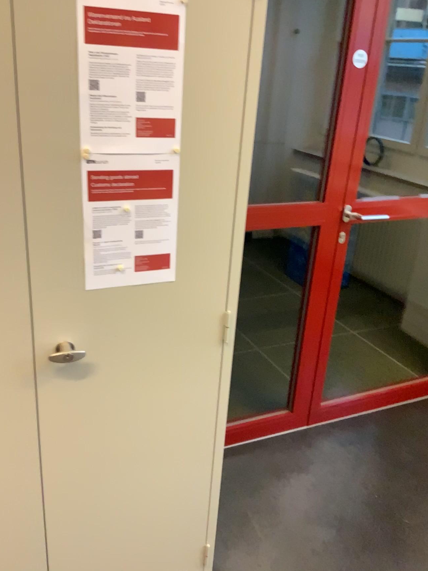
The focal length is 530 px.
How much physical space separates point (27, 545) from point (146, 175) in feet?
3.28

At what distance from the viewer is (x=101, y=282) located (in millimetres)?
1181

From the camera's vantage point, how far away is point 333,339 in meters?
3.45

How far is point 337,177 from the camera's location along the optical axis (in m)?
2.07

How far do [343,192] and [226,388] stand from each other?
3.41ft

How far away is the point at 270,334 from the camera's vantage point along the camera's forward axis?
11.3 ft

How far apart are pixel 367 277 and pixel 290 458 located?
2.35 m

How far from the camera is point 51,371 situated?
48.0 inches

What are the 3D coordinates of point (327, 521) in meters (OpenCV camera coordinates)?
(0.43, 0.89, 2.04)

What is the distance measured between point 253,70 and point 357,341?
2597mm

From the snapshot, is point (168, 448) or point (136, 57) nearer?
point (136, 57)

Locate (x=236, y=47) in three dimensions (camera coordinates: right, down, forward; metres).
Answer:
(0.05, -0.49, 1.10)

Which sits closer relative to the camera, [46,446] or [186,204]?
[186,204]

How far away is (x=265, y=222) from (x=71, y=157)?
1105mm

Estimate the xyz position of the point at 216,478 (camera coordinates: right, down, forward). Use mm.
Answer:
(6, 565, 1574)

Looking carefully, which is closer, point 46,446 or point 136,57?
point 136,57

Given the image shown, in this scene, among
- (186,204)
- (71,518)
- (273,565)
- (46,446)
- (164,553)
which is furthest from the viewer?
(273,565)

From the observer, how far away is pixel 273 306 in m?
3.85

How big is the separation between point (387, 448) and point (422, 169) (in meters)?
2.11

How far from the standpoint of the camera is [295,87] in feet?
15.7

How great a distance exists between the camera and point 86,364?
49.1 inches

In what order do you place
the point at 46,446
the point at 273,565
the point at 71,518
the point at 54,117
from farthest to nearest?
the point at 273,565 > the point at 71,518 > the point at 46,446 > the point at 54,117

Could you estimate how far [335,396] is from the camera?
2803mm
